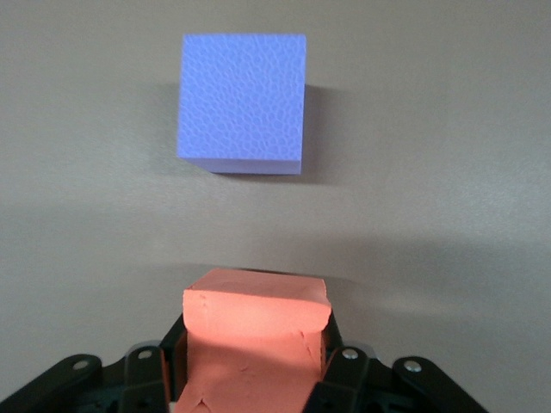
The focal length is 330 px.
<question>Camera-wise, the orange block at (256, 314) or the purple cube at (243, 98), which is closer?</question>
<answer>The orange block.</answer>
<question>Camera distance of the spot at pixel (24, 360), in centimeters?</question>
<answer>About 22.5 cm.</answer>
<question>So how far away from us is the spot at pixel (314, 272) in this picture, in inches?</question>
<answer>About 8.4 in.</answer>
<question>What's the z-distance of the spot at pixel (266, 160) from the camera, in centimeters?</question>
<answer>About 16.3 cm.</answer>
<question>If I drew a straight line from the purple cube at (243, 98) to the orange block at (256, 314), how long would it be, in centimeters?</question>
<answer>About 9.9 cm.</answer>
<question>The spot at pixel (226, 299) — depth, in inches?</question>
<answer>About 5.2 in.</answer>
